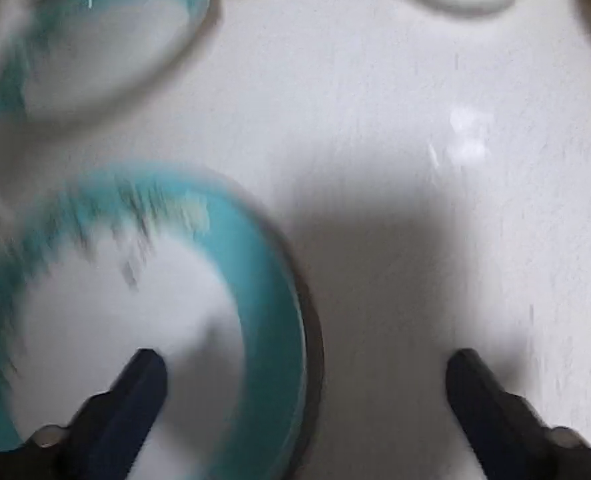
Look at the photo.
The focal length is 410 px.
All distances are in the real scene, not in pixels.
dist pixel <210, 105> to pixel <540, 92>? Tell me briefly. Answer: The straight-line distance between pixel <210, 105> and pixel <540, 92> is 23.3 cm.
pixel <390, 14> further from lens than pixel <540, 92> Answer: Yes
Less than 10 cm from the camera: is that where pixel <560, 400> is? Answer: No
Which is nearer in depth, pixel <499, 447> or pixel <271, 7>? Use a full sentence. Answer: Checking pixel <499, 447> against pixel <271, 7>, the one with less depth is pixel <499, 447>.
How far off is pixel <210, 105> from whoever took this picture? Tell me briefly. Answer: The scene depth at pixel <210, 105> is 26.4 cm.
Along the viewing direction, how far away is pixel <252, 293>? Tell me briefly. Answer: Measured from the camera, pixel <252, 293> is 20.0 cm away.
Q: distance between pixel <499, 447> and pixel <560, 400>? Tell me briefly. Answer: The 3D distance between pixel <499, 447> and pixel <560, 400> comes to 13.2 cm.
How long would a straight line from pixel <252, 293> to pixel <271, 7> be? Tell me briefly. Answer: The Euclidean distance from pixel <252, 293> to pixel <271, 7> measures 24.9 cm.
